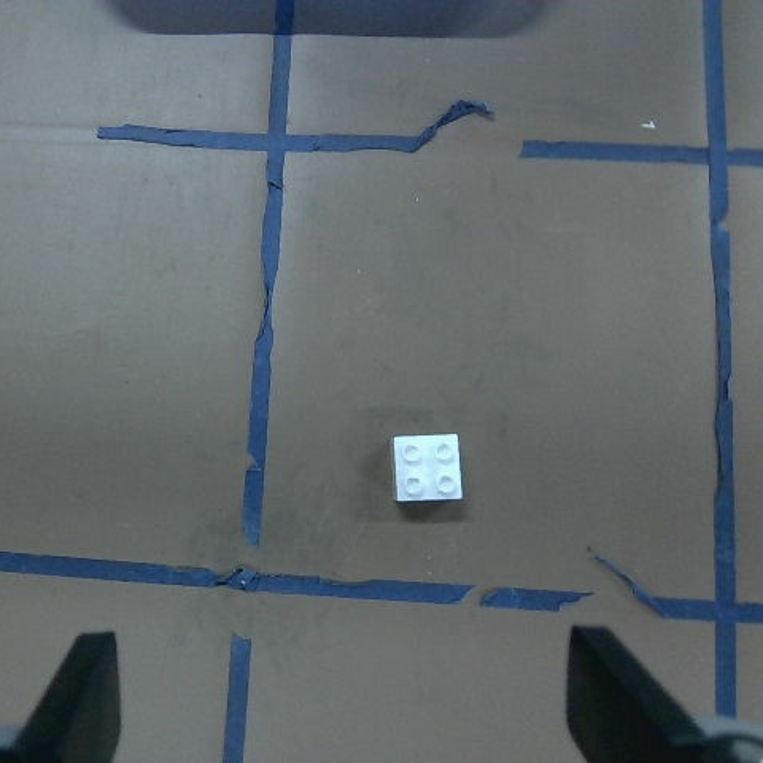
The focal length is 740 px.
What lateral correction lines the TCP up with the block at (428, 464), in inches? Leave out the unit. Positive means right.

+2.3

i need the depth for the block at (428, 464)
Use inches. Leave out the unit.

14.3

